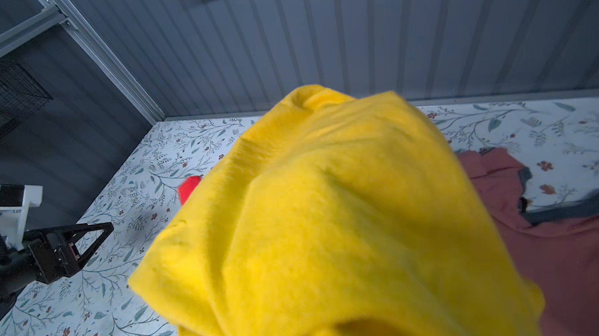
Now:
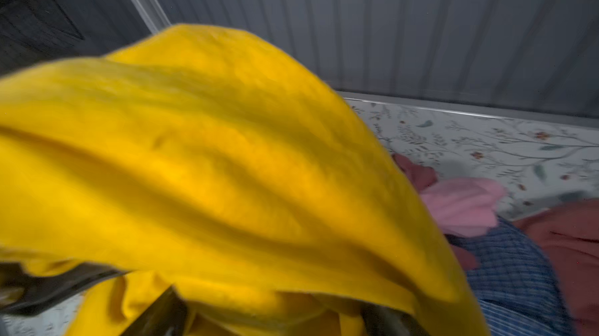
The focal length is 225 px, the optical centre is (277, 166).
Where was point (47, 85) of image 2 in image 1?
moved
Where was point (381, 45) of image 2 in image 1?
[307, 66]
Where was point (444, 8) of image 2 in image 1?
[341, 33]
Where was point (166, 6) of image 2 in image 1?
[127, 61]
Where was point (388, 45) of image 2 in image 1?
[312, 65]
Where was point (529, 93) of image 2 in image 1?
[419, 85]
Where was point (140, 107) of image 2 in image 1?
moved
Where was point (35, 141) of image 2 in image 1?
moved
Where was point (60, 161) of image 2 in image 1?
moved
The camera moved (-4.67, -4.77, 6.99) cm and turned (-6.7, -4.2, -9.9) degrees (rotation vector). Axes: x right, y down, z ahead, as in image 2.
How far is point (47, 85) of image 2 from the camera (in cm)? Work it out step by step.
Match in image 1: it moved, so can't triangulate
Estimated depth ≈ 5.7 cm
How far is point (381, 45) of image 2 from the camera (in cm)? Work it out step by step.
Match in image 1: (307, 66)
Lens distortion: small, but non-square pixels can throw off triangulation
Estimated depth ≈ 43.2 cm
